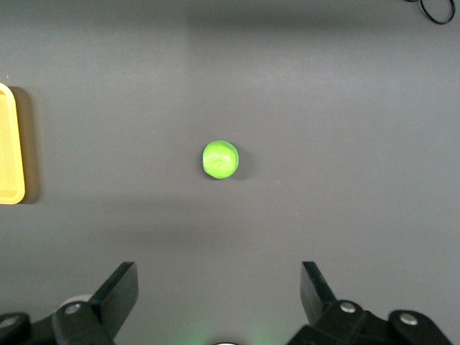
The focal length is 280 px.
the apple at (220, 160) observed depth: 543 mm
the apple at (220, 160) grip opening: 74 mm
